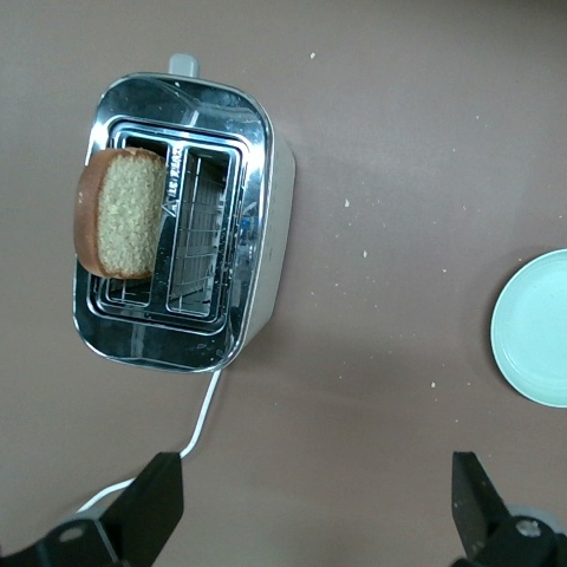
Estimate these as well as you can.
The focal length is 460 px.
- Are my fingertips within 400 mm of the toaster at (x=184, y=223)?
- Yep.
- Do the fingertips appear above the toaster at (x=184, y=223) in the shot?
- Nope.
